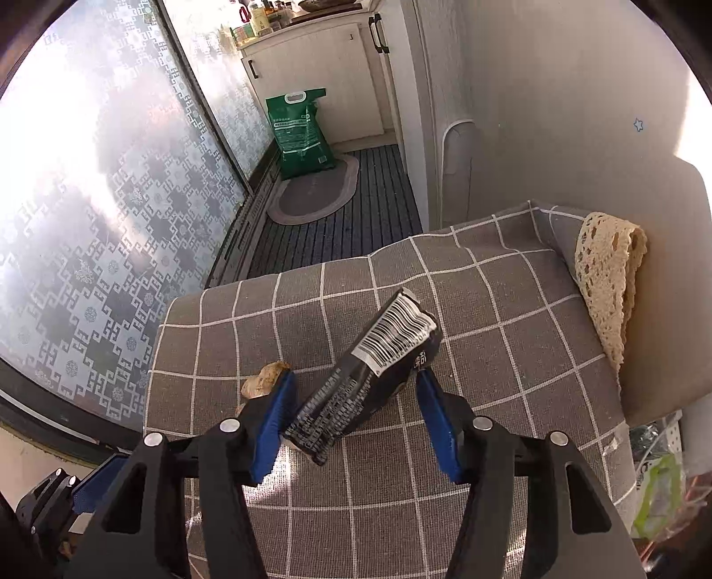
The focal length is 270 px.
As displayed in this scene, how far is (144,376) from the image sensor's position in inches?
17.28

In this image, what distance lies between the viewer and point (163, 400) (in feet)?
0.446

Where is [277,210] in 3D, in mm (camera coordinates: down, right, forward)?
(-370, -326, 1058)

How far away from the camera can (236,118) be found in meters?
0.901

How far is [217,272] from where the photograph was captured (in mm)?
742

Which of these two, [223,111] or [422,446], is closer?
[422,446]

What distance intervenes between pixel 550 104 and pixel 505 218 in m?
0.122

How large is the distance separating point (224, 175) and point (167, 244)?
0.386 m

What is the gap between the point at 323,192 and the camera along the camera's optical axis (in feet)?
3.502

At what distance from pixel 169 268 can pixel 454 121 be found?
0.680 metres

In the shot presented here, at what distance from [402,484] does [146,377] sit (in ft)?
1.923

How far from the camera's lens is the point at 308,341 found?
16.0 centimetres

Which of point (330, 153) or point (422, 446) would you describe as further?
point (330, 153)

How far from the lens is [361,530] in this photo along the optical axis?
0.319ft

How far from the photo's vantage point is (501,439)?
0.066 m

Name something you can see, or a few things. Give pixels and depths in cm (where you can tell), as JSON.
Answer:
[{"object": "grey checked cloth", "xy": [490, 334], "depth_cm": 13.6}, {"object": "cream lace cloth", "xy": [610, 285]}, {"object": "black snack wrapper", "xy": [370, 379], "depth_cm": 10.3}, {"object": "crumpled brown scrap", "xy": [263, 381], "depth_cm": 13.5}]

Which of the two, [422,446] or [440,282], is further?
[440,282]

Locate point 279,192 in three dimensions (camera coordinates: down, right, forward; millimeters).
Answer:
(-492, -349, 1144)
